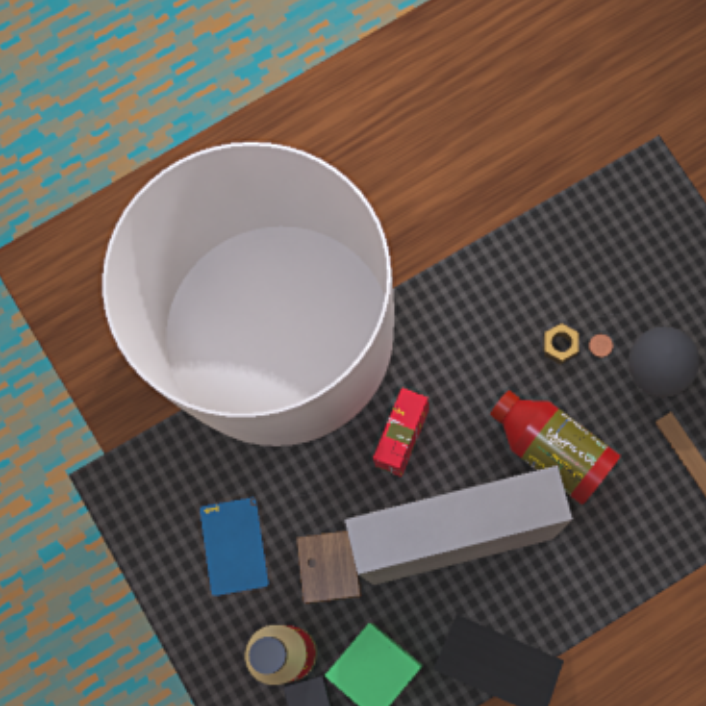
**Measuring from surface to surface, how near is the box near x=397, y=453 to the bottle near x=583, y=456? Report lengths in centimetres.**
About 5.9 cm.

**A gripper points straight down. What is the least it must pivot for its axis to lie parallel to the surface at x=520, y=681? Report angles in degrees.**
About 64°.

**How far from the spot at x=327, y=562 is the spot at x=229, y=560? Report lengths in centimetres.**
About 9.6 cm.

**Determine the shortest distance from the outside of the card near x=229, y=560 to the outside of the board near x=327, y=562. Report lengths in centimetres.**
About 3.3 cm.

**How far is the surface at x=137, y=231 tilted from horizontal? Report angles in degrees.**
About 89°.

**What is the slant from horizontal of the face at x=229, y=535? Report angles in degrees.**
About 0°.

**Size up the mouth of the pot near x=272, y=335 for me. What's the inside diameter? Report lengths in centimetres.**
About 23.3 cm.

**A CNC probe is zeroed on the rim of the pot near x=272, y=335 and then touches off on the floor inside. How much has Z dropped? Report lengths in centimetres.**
About 16.4 cm.

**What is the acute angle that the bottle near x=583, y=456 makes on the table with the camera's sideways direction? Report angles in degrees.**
About 39°.

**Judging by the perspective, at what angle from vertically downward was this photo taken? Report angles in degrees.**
About 16°.

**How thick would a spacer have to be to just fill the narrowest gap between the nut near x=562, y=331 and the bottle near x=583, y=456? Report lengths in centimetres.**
About 4.8 cm.

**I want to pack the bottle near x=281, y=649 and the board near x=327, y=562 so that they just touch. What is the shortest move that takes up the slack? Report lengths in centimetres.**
About 2.3 cm.

